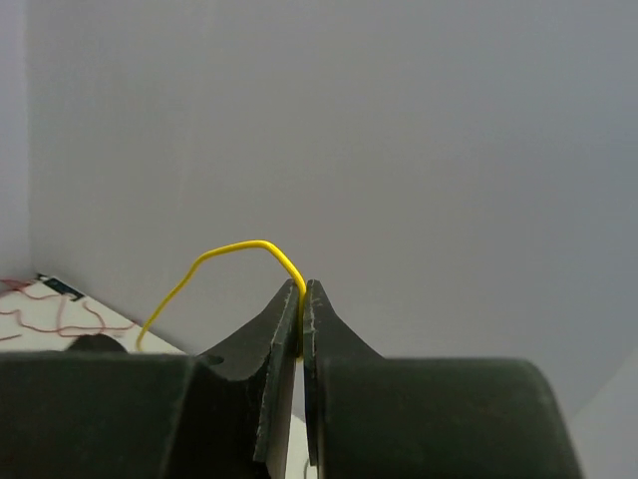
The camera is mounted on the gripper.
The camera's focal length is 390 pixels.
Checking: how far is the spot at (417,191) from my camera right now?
62.6 centimeters
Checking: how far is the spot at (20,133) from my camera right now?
83.2 centimeters
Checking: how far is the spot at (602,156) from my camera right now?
52.6 centimeters
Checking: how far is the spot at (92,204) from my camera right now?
87.4 centimeters
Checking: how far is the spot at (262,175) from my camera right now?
70.9 centimeters
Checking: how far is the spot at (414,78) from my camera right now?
57.7 centimeters
